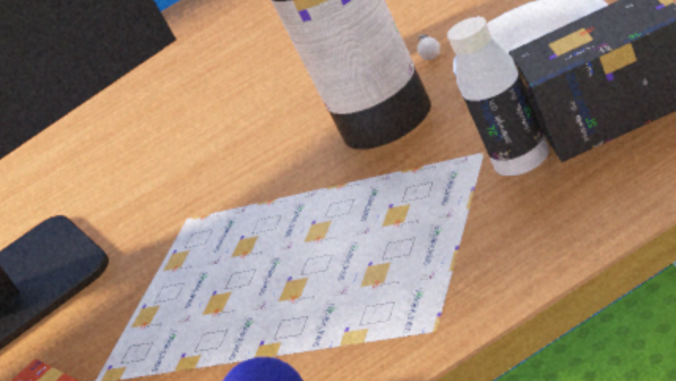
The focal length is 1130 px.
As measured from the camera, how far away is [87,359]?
3.047ft

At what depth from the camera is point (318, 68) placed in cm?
97.7

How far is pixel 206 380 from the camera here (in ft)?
2.732

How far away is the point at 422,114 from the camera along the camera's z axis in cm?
101.0

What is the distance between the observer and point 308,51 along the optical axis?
96.9cm

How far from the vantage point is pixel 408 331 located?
30.54 inches

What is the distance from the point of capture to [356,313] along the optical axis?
0.818 meters

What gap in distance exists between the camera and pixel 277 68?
1.253 meters
